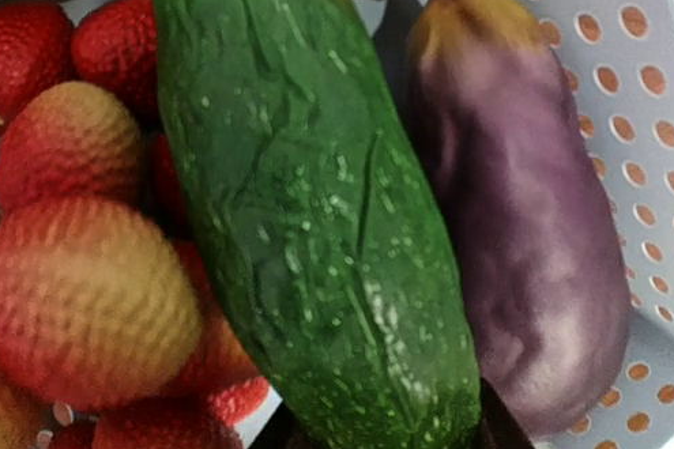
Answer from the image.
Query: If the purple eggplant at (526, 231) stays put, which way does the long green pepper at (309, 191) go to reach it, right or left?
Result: right
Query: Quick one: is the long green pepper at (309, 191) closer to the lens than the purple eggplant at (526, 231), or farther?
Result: closer
